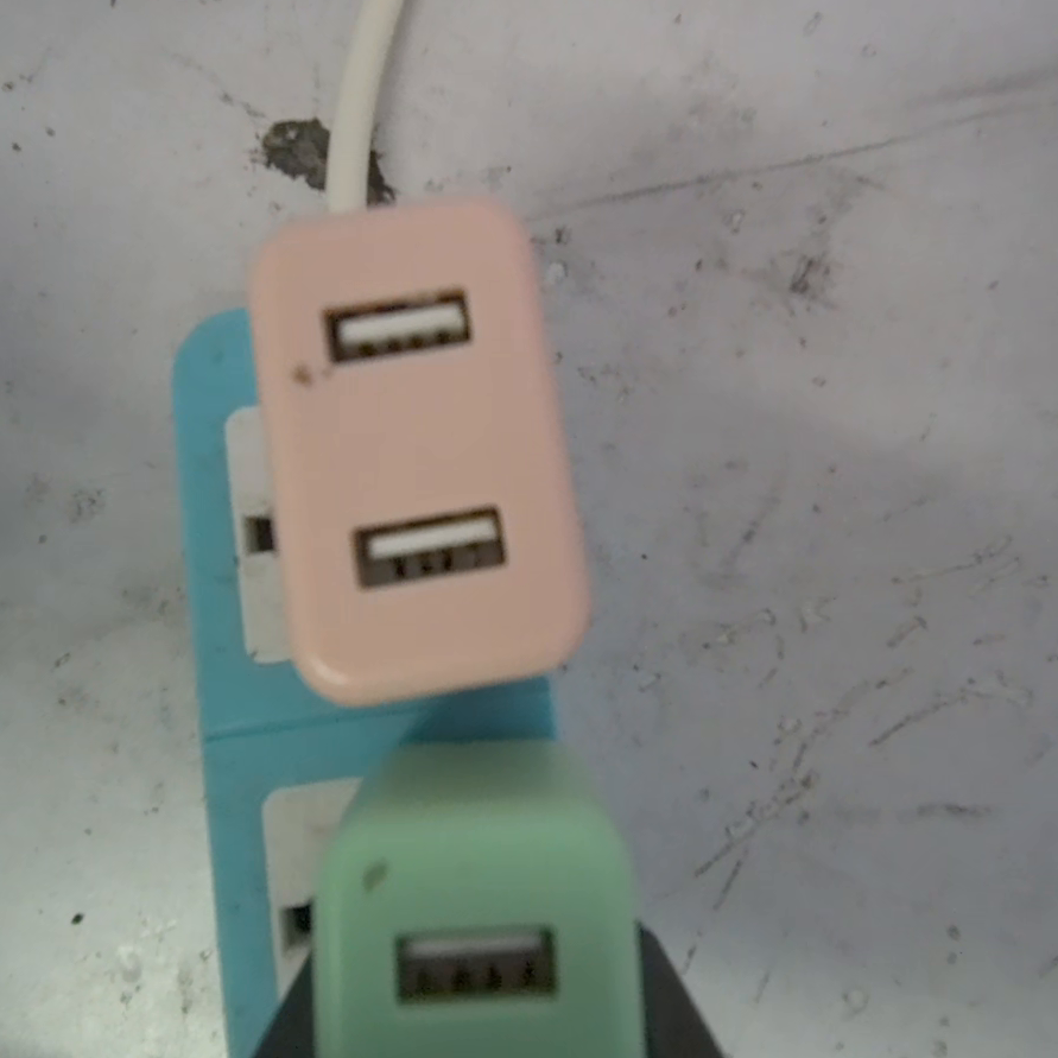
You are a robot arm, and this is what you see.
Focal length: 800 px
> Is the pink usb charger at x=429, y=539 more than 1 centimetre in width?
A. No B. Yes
B
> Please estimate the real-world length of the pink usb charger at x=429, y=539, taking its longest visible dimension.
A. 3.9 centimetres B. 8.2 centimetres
A
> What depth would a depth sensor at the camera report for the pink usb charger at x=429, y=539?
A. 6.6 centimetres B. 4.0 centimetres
A
